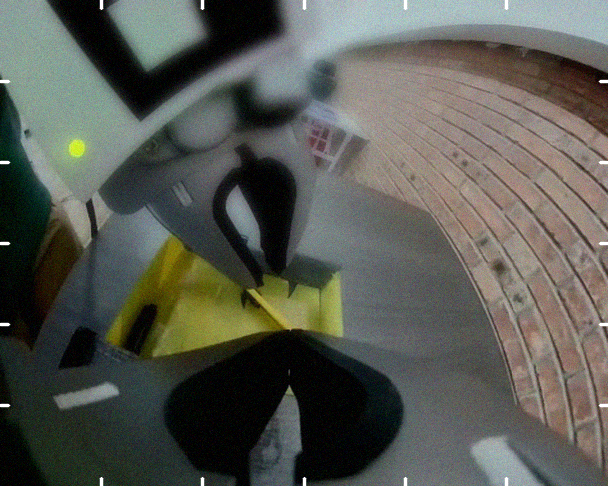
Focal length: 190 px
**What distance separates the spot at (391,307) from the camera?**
29.4 centimetres.

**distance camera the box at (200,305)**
18.7 centimetres.

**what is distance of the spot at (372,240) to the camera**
38.8 centimetres.

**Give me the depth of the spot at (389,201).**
54.7 centimetres.

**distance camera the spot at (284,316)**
21.7 centimetres.

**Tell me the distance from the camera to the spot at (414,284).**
35.2 centimetres.

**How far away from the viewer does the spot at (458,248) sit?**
51.8 centimetres.

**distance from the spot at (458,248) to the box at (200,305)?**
67.9 centimetres.

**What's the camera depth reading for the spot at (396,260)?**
37.8 centimetres.

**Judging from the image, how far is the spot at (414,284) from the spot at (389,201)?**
28.4 centimetres.

